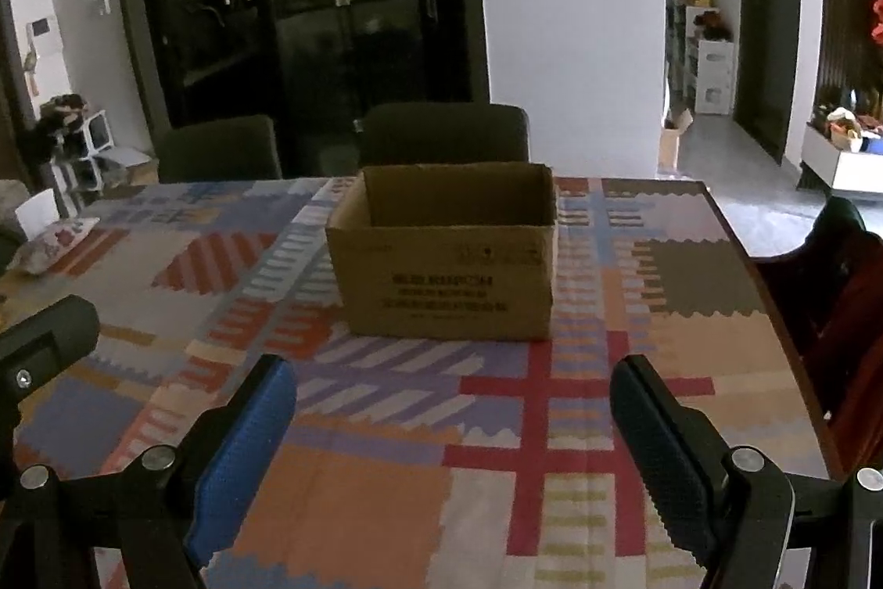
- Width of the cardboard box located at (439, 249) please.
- 8.9 in
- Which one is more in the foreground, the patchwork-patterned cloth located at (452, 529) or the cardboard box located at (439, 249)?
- the patchwork-patterned cloth
